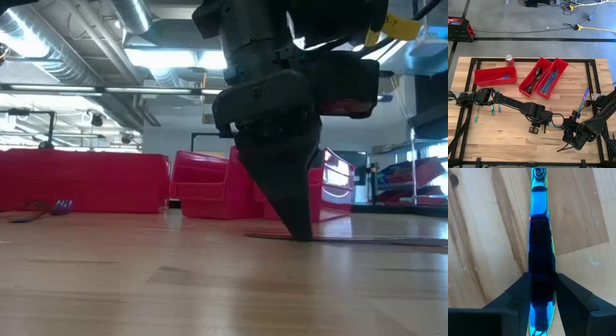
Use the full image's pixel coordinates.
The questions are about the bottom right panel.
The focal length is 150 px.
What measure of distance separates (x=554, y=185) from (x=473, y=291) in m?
0.09

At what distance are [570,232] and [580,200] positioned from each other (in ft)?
0.07

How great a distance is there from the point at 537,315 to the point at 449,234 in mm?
80

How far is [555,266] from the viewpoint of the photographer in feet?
0.33

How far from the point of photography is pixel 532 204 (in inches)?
3.74

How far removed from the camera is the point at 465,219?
9.7 cm

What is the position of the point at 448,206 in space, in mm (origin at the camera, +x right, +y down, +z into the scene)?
(-54, -29, 95)

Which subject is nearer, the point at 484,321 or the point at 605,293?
the point at 484,321

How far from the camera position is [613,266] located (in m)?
0.10

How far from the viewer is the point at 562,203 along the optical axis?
0.311 ft

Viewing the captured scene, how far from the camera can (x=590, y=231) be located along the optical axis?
9.7 centimetres

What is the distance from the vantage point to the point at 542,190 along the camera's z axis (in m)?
0.09

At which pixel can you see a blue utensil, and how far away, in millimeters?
[541, 238], 98 millimeters

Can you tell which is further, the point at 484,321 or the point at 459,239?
the point at 459,239

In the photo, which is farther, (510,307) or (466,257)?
(466,257)

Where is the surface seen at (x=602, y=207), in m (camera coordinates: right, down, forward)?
(0.044, -0.028, 0.095)

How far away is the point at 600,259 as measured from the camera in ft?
0.32

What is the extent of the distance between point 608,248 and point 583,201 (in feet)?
0.11
